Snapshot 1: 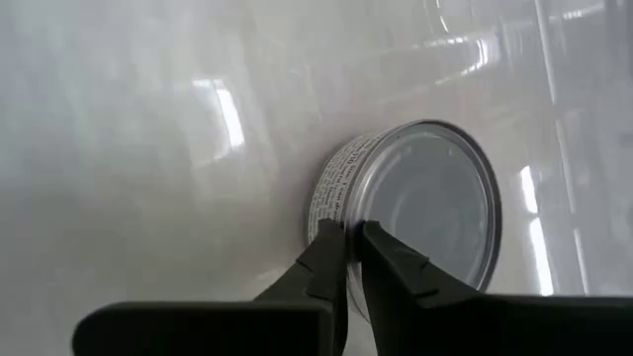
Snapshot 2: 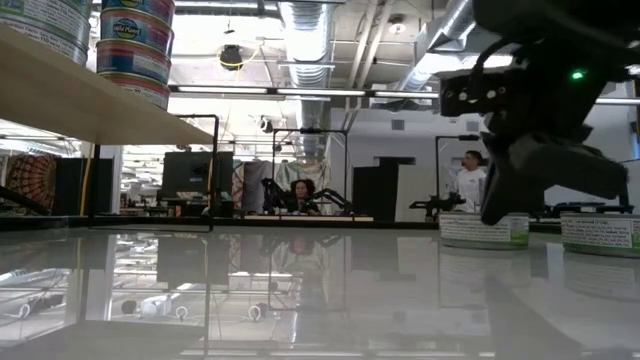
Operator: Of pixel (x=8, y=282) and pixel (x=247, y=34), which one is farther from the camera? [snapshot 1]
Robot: Pixel (x=247, y=34).
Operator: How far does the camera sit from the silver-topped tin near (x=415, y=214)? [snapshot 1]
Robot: Roughly 11.4 centimetres.
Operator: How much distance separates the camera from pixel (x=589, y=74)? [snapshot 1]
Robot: Roughly 22.3 centimetres.
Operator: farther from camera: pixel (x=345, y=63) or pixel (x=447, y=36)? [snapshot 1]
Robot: Pixel (x=447, y=36).
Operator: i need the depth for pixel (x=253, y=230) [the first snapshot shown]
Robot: Roughly 11.5 centimetres.
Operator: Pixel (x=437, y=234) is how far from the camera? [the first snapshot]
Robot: Roughly 11.9 centimetres.
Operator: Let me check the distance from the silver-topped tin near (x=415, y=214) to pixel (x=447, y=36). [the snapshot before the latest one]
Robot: Roughly 10.2 centimetres.
